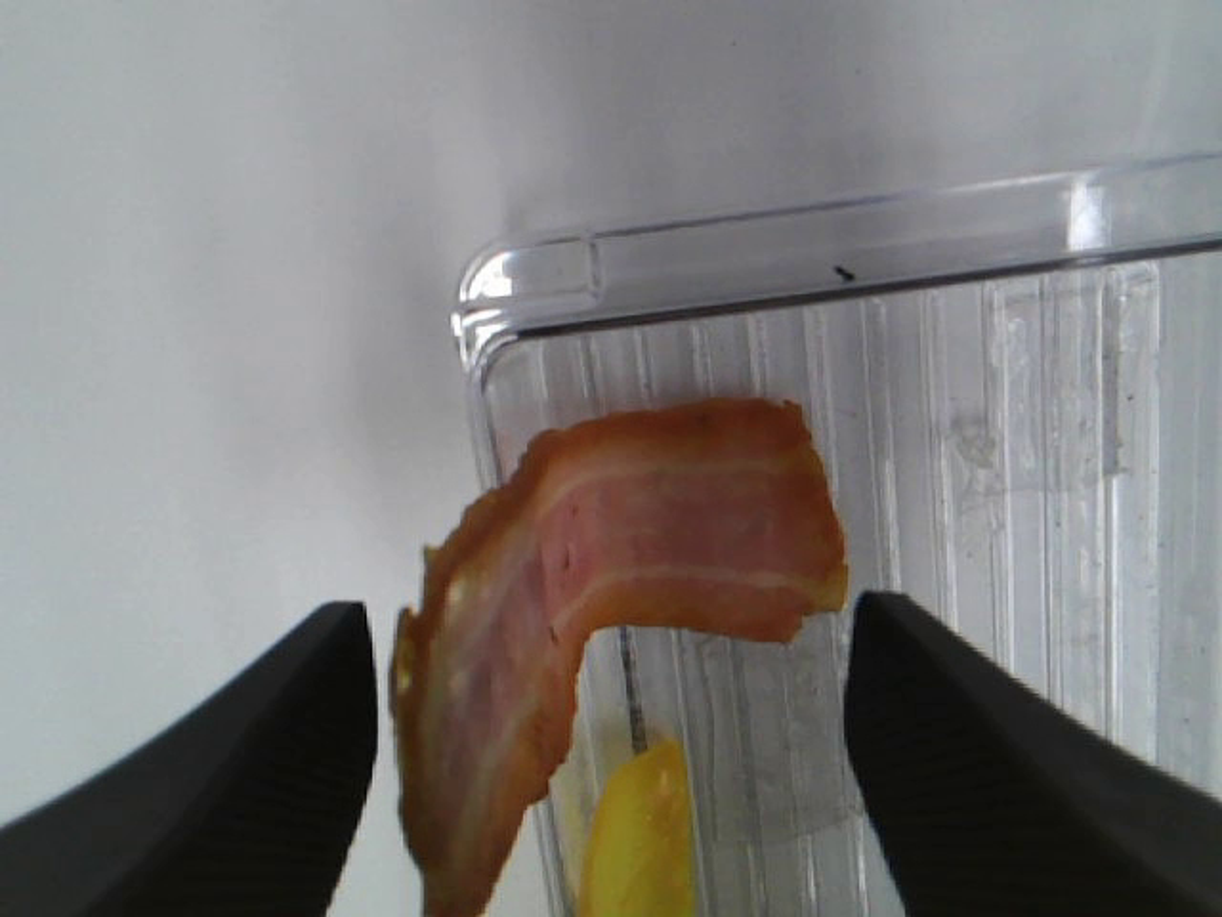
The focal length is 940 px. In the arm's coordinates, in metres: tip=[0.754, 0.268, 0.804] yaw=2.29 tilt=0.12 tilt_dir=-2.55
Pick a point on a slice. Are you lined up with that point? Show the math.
Slice: at (680, 516)
Going straight down, the gripper lands at: (597, 510)
Offset right in the image ≈ 0.017 m
Offset up in the image ≈ -0.004 m
Image right, in the arm's axes = (cos(yaw), sin(yaw)) = (cos(2.29), sin(2.29)) = (-0.659, 0.752)
Image up, in the arm's axes = (-sin(yaw), cos(yaw)) = (-0.752, -0.659)
Move = offset right × image right + offset up × image up = 0.017 × (-0.659, 0.752) + (-0.004) × (-0.752, -0.659) = (-0.008, 0.015) m
Goal = tip + move = (0.754, 0.268) + (-0.008, 0.015) = (0.746, 0.283) m
Distance to move = √((-0.008)² + 0.015²) = 0.017 m
Lined up (within 0.02 m)? 0.017 < 0.02, so yes
